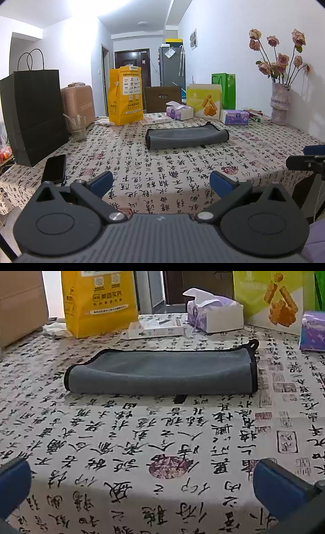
Is the distance from the camera to the surface at (78, 414) greater than the distance to the surface at (156, 278)? Return a boolean. -> False
Check if the towel at (163, 377) is closer to camera than the surface at (205, 455). Return a boolean. -> False
How much distance separates the camera from the surface at (236, 519)? -> About 11.3 in
